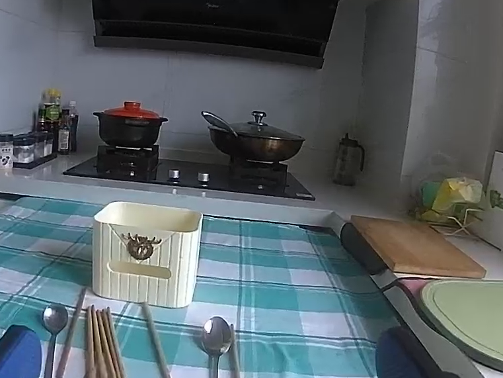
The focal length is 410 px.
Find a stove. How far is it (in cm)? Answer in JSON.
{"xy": [116, 163], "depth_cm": 131.8}
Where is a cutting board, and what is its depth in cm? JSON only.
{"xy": [410, 246], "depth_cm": 76.3}
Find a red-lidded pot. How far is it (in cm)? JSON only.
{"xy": [123, 127], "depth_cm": 128.0}
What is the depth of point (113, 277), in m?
0.611
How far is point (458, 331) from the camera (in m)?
0.445
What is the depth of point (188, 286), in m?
0.619
